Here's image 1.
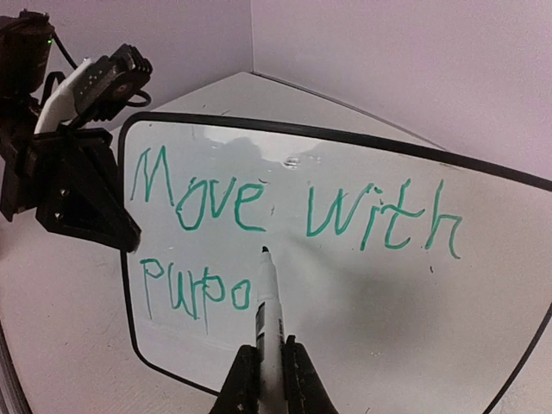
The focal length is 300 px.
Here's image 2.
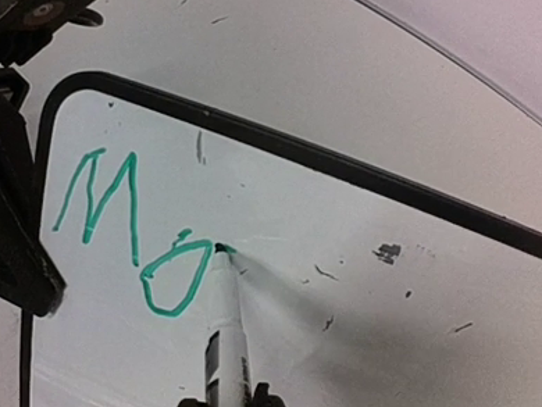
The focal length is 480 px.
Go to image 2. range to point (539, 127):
472 millimeters.
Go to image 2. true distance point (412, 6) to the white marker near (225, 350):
615 millimeters.
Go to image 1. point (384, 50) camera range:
493 millimeters.
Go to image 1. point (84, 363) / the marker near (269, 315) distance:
266 millimeters.
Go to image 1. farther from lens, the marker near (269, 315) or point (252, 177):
Point (252, 177).
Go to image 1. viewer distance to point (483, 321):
134 millimeters.
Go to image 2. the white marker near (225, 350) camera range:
98 millimeters.
